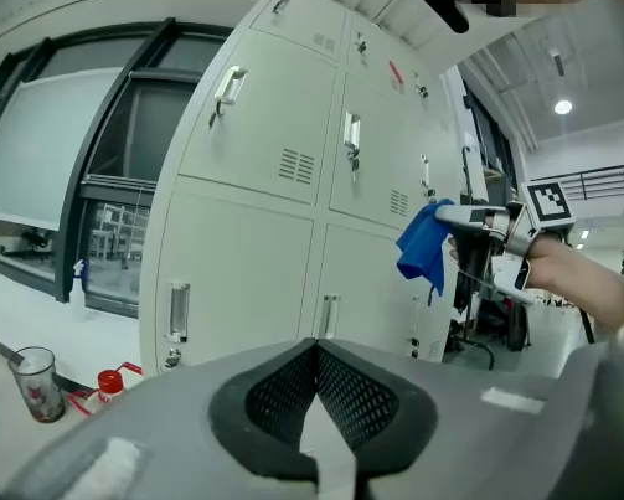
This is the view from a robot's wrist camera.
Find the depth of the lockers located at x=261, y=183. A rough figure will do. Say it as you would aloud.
Thirty-two centimetres.

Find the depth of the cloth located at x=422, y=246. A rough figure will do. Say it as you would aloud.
Twenty-five centimetres.

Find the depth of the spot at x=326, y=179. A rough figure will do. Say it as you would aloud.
Thirty-eight centimetres.

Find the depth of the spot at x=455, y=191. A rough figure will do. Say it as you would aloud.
Sixty-one centimetres.

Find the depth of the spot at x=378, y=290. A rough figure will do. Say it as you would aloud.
Forty-four centimetres.

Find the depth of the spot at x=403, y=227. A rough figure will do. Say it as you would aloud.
Forty-seven centimetres.

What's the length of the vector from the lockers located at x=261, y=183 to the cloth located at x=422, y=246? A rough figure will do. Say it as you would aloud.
Twenty-nine centimetres.

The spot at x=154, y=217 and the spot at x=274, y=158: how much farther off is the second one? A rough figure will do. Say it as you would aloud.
Eight centimetres.

